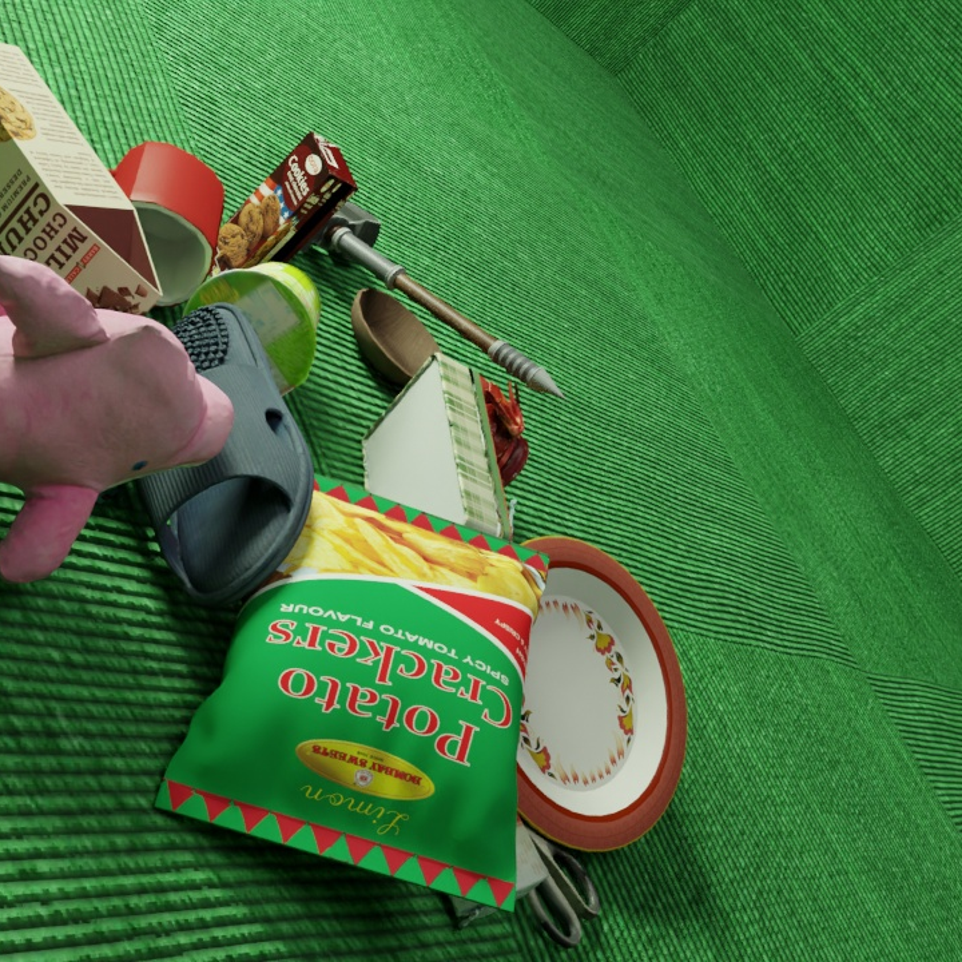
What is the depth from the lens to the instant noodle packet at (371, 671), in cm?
71.8
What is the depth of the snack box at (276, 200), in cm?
98.2
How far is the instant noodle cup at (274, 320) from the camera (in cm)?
92.6
